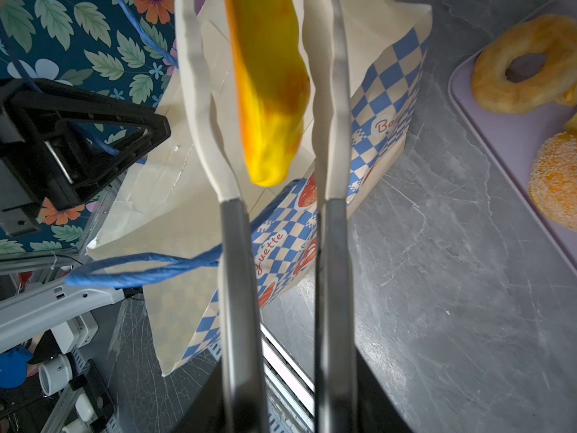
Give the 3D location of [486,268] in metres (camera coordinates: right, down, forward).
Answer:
(0.270, 0.066, 0.331)

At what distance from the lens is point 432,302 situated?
0.36 meters

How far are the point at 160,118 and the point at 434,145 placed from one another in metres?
0.36

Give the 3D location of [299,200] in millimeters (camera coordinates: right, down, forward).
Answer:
(8, -11, 174)

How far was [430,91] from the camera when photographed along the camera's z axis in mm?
355

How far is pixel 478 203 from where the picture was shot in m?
0.33

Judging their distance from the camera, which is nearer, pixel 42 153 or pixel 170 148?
pixel 42 153

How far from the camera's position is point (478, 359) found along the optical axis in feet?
1.10

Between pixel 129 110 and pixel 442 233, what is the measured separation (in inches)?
15.40

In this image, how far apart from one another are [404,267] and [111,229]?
1.238 feet

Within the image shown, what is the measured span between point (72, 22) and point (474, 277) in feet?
2.49

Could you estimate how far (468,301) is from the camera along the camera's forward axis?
13.34 inches

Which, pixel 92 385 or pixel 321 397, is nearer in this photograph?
pixel 321 397

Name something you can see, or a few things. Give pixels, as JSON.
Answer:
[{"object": "fake bread", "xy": [269, 94]}]

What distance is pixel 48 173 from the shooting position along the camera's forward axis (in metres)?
0.15

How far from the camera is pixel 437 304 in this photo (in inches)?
13.92

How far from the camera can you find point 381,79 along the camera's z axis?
0.14m

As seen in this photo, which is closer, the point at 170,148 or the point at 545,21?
the point at 170,148
